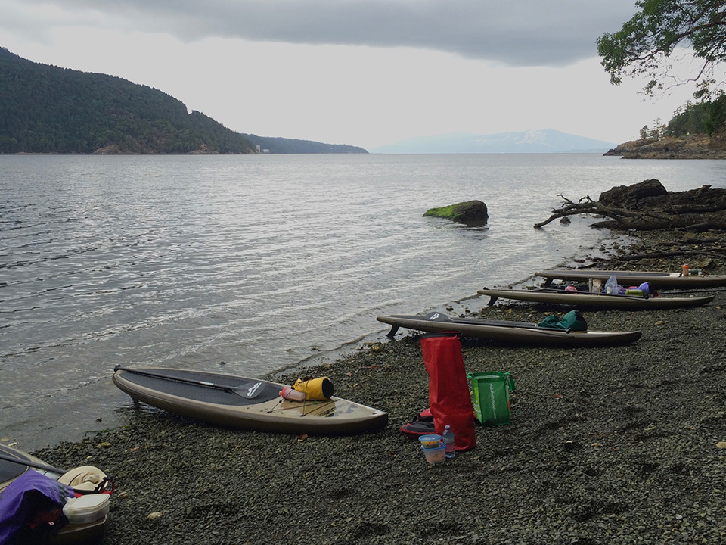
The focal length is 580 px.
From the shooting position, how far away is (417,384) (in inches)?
370

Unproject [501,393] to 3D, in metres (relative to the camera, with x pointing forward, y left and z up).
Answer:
(6.83, -1.60, -1.40)

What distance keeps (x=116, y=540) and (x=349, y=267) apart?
15.8m

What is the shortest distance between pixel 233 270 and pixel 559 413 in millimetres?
14608

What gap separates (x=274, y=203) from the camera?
46315 millimetres

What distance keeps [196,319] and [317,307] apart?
314 centimetres

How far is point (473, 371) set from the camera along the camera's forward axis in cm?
997

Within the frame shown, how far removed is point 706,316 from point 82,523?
10.8 meters

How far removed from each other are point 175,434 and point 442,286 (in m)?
11.5

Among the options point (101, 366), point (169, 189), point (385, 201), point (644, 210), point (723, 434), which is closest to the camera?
point (723, 434)

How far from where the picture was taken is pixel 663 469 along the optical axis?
4.96m

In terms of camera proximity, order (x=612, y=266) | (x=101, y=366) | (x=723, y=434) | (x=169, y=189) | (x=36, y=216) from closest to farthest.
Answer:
(x=723, y=434)
(x=101, y=366)
(x=612, y=266)
(x=36, y=216)
(x=169, y=189)

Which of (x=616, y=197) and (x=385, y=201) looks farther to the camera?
(x=385, y=201)

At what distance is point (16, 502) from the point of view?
466cm

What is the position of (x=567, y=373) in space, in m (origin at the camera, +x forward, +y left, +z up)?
(8.60, -2.96, -1.46)

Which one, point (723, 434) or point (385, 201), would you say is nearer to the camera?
point (723, 434)

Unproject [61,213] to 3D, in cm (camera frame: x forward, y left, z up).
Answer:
(3583, 1887, 367)

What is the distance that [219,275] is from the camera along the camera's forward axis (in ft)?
62.3

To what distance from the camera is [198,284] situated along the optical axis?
694 inches

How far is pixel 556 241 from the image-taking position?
26.6 meters

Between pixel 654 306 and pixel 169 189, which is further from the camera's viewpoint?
pixel 169 189

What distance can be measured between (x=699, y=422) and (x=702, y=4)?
2064 cm

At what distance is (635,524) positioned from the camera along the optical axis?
421 centimetres
